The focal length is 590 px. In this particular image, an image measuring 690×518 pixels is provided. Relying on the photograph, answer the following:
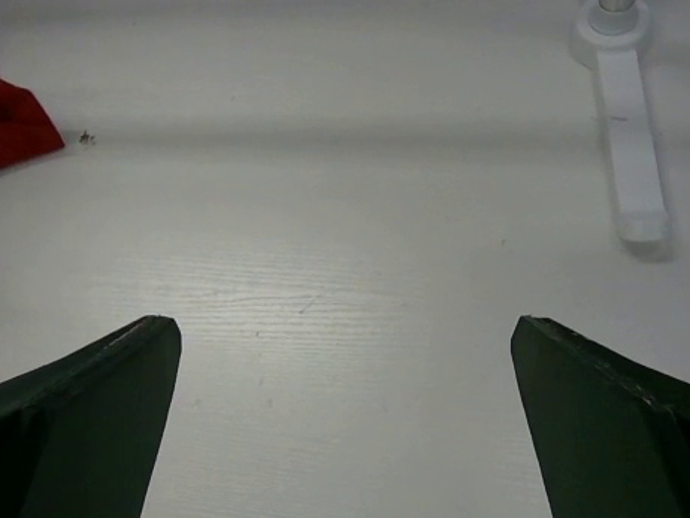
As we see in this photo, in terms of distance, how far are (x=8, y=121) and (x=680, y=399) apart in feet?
1.931

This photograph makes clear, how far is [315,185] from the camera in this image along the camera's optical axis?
46.9cm

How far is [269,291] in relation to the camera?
0.442 m

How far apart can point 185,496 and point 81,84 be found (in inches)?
15.53

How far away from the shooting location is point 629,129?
16.46 inches

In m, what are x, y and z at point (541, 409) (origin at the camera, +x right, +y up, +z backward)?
(0.043, -0.033, -0.129)

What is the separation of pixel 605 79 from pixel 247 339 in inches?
12.97

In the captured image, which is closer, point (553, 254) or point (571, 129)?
point (553, 254)

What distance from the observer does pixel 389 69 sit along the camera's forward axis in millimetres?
500

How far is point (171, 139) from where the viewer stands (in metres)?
0.514

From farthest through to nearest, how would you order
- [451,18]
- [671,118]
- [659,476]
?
[451,18], [671,118], [659,476]

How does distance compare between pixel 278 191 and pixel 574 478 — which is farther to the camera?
pixel 278 191

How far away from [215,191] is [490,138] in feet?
0.739

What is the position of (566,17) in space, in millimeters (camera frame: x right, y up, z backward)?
(187, 204, -489)

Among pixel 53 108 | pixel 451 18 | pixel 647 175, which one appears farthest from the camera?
pixel 53 108

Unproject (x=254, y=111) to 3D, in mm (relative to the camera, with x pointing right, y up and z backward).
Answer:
(-79, 129, -509)

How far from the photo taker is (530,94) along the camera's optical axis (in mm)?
466

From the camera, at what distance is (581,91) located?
459 mm

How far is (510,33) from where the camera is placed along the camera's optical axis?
0.493 meters

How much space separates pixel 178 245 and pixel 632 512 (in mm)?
424

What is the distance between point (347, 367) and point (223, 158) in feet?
0.688

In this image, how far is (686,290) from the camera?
0.388m

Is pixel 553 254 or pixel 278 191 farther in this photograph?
pixel 278 191
